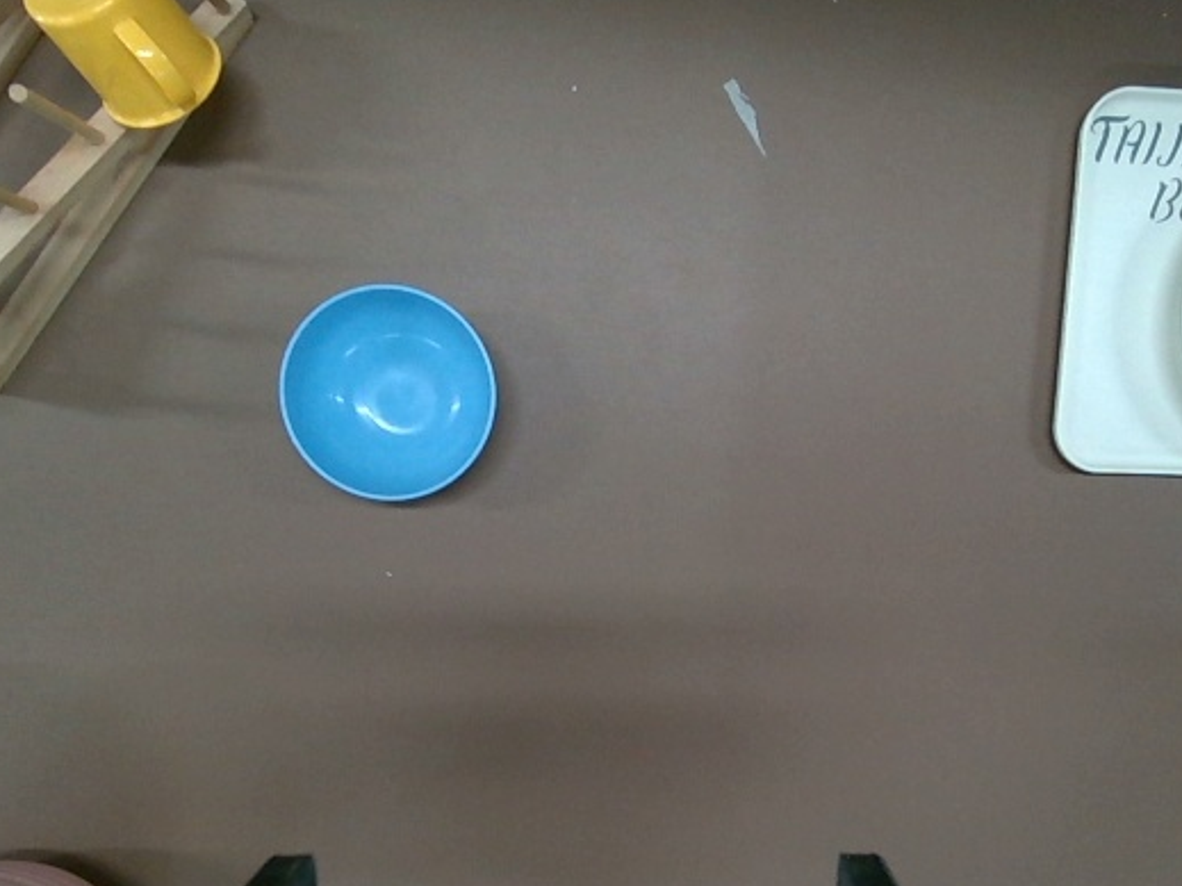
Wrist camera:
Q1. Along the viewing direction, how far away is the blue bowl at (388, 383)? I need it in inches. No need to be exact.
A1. About 23 in.

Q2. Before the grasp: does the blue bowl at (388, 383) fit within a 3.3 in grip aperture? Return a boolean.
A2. false

